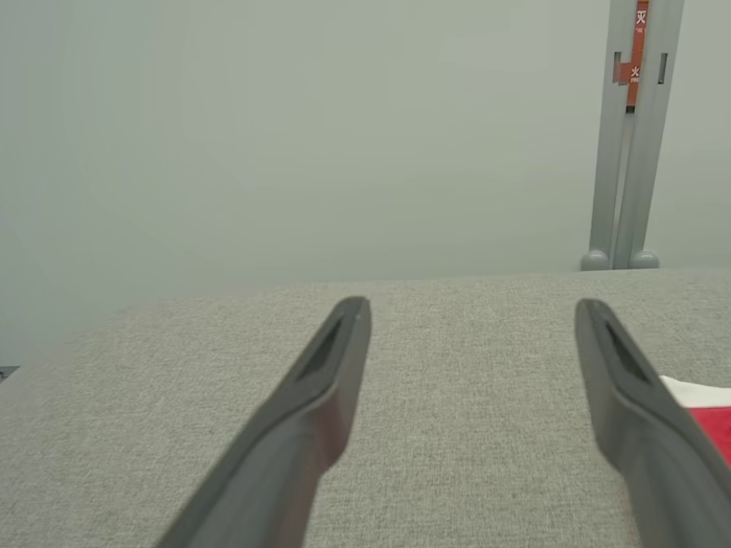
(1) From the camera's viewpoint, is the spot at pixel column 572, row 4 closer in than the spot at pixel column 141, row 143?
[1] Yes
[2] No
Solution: [1]
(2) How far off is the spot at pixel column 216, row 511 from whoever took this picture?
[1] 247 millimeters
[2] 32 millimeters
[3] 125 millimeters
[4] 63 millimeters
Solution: [4]
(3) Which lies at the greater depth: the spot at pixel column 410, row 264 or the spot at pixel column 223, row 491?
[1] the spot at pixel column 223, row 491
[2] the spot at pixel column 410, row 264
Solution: [2]
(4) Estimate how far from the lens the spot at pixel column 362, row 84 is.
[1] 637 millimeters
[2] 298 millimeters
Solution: [1]
